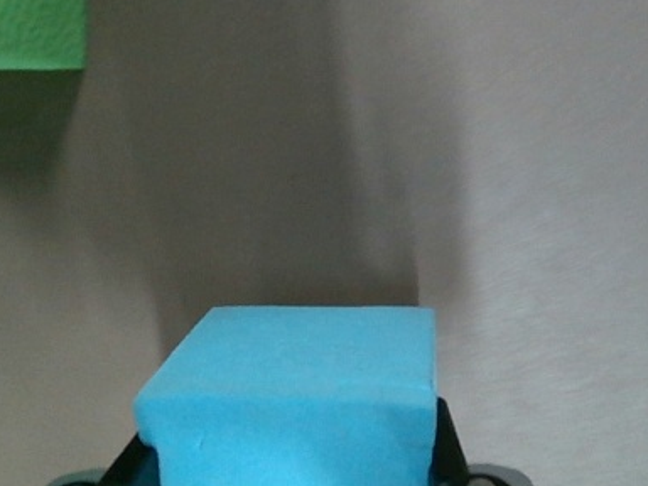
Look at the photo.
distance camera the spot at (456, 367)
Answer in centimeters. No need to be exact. ~20 centimeters
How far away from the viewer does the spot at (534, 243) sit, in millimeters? ~187 millimeters
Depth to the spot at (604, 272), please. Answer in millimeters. ~186 millimeters
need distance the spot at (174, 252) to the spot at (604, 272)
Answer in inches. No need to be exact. ~5 inches
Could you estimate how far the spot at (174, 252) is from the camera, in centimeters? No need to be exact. ~20 centimeters
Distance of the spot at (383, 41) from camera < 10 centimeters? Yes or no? no
